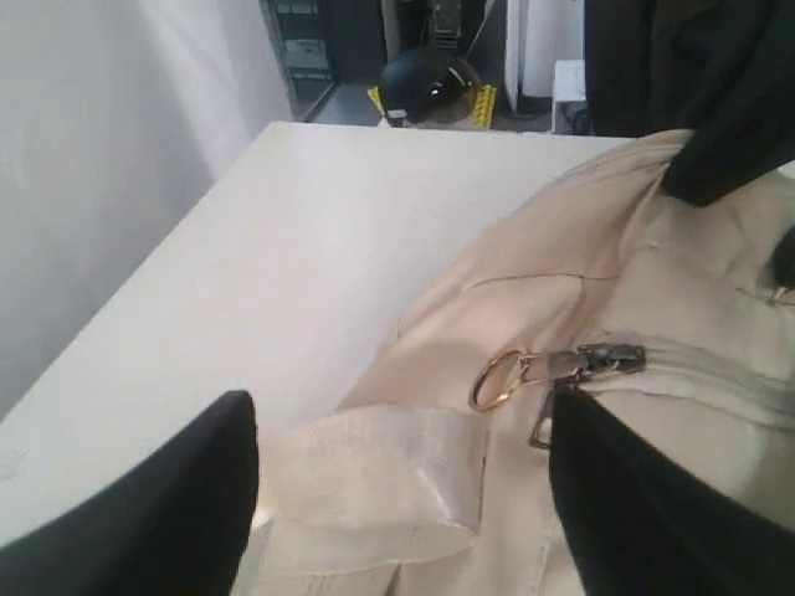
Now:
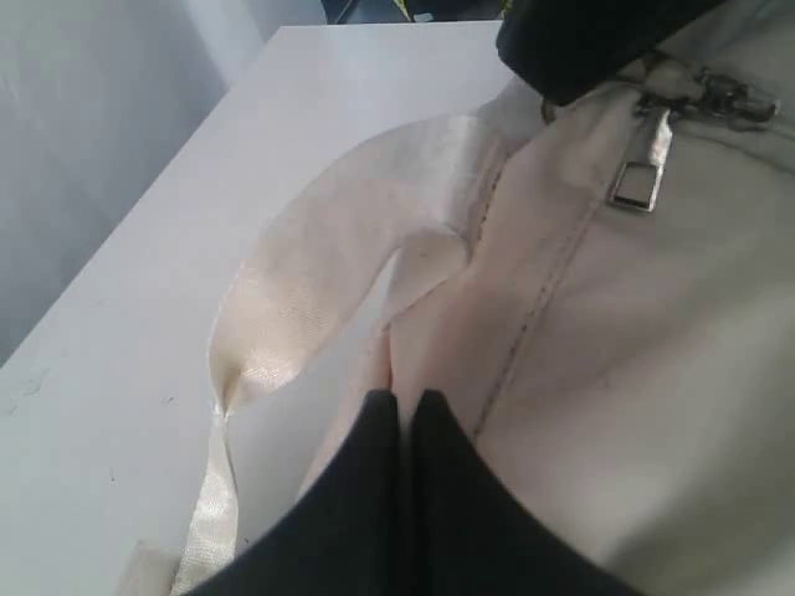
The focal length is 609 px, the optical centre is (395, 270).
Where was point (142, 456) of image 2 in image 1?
hidden
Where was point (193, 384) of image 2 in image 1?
hidden
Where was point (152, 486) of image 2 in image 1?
hidden
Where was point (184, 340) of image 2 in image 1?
[175, 413]
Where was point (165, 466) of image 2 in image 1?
hidden
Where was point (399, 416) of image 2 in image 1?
on the gripper
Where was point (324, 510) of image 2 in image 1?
on the gripper
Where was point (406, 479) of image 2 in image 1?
on the gripper
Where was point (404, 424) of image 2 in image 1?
on the gripper
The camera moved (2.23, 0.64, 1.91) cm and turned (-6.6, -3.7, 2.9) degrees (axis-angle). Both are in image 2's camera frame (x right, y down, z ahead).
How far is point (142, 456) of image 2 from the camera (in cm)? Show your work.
Match in image 1: hidden, so can't triangulate
Estimated depth ≈ 32.7 cm
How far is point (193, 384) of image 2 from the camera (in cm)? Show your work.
Match in image 1: hidden, so can't triangulate
Estimated depth ≈ 35.2 cm
